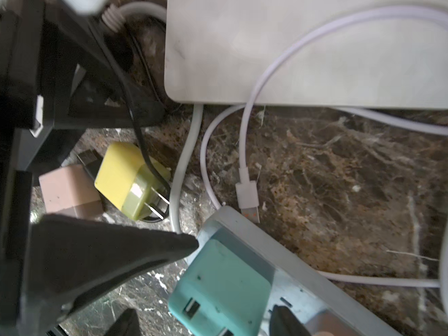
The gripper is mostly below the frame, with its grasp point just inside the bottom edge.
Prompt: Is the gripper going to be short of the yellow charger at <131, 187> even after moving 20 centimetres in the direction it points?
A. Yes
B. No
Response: B. No

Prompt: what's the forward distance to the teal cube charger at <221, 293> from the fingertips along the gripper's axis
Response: 1.3 centimetres

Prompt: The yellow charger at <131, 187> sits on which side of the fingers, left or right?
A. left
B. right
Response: A. left

